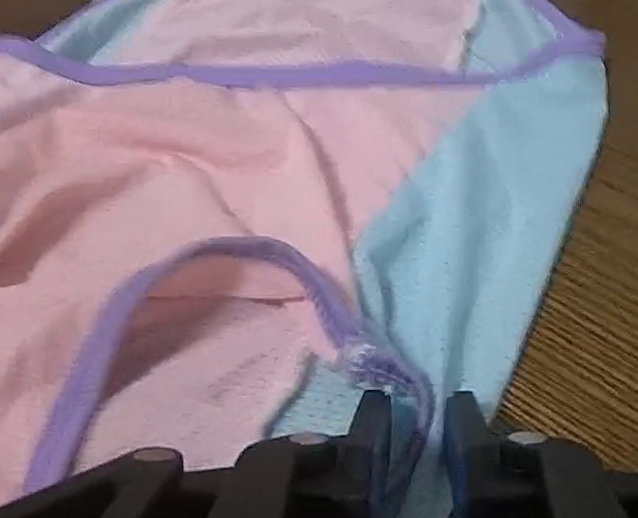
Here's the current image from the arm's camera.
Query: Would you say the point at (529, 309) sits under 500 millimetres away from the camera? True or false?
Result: true
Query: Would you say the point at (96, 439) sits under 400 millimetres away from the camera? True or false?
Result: true
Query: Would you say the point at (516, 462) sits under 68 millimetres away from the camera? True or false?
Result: false
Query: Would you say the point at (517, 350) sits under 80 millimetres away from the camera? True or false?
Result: false
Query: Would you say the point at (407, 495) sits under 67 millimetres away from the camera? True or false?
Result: false
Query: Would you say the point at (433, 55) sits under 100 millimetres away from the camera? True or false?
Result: false
